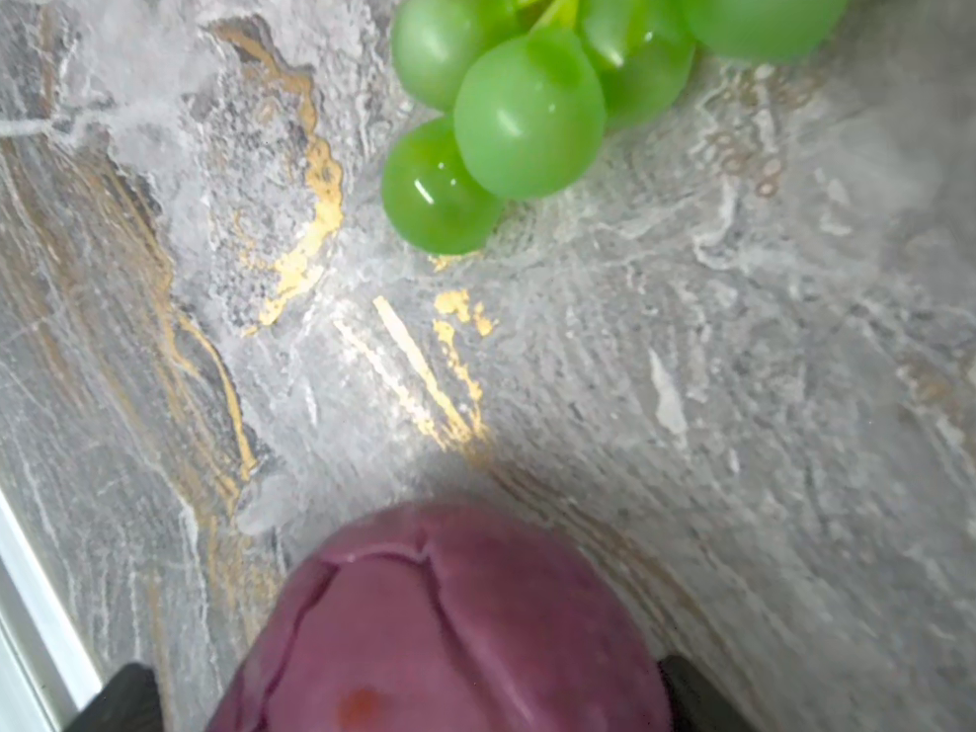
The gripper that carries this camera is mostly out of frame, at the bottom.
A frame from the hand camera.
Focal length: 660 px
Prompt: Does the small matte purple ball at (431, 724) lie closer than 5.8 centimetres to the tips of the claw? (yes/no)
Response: yes

